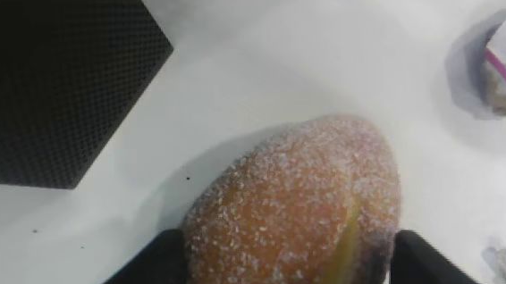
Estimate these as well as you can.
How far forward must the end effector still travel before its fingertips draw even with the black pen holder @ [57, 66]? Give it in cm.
2.3 cm
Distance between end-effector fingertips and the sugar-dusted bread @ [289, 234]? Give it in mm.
18 mm
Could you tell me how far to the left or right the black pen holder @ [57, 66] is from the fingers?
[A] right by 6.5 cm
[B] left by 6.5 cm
[B]
